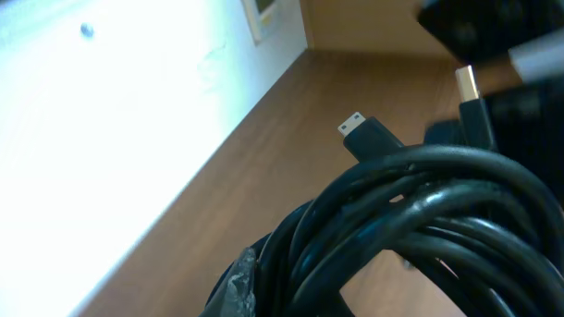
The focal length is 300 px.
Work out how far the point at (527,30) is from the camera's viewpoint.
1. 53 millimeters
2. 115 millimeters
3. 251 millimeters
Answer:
2.
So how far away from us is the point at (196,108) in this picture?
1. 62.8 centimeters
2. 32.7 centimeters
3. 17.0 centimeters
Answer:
1.
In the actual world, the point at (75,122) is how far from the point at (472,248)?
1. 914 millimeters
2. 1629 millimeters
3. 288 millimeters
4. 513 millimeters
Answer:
4.
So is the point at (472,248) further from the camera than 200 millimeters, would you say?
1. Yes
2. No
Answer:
2.
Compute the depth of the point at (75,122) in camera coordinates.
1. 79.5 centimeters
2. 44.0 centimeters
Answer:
2.
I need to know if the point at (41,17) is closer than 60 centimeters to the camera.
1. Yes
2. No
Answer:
1.
